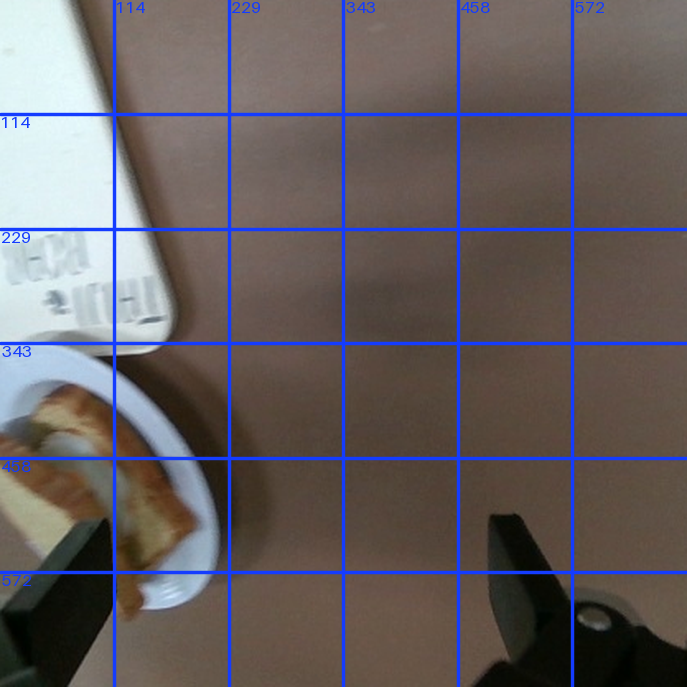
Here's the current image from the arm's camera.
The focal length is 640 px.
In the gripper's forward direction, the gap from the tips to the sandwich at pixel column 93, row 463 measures 250 mm.
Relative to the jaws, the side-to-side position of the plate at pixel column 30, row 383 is 206 mm to the left.
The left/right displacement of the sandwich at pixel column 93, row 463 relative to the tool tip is 154 mm to the left.
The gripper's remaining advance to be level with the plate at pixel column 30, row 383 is 279 mm.
